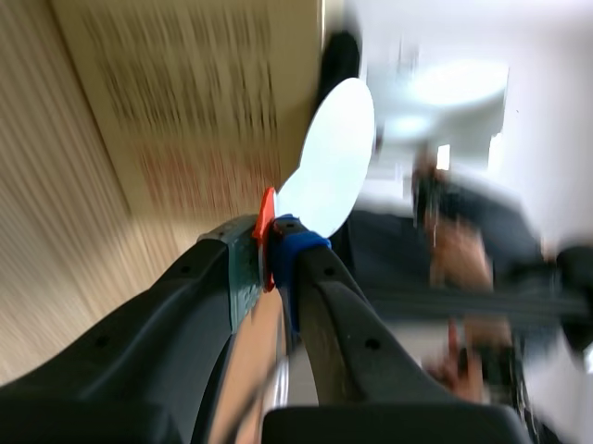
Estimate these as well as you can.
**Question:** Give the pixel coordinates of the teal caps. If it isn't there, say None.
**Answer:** None

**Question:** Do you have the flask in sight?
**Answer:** no

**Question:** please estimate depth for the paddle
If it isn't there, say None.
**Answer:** 0.16 metres

